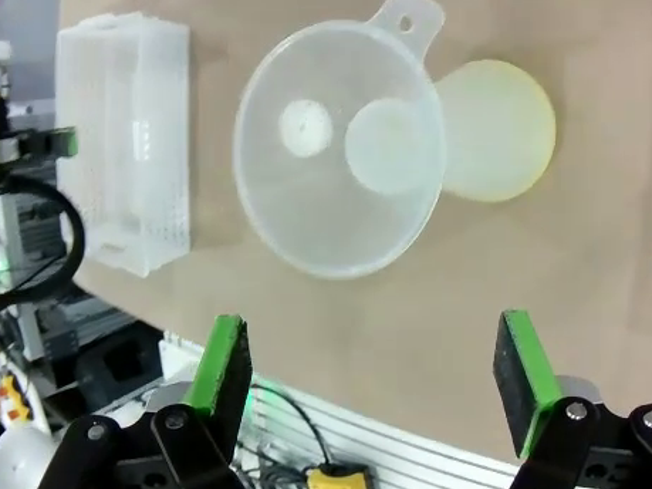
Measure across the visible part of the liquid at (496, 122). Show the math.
Actual size ≈ 10.4 cm
Endpoints: (492, 60), (503, 201)
Apparent size = √((503 - 492)² + (201 - 60)²) = 141 px
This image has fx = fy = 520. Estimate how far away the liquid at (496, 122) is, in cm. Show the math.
Depth = focal length · actual size / apparent size = 520 · 10.4 / 141 = 38.4 cm
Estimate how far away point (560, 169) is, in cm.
35.8
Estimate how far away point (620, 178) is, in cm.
33.4
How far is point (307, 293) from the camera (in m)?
0.508
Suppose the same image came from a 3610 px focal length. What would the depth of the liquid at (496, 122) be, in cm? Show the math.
Depth = focal length · actual size / apparent size = 3610 · 10.4 / 141 = 266.3 cm
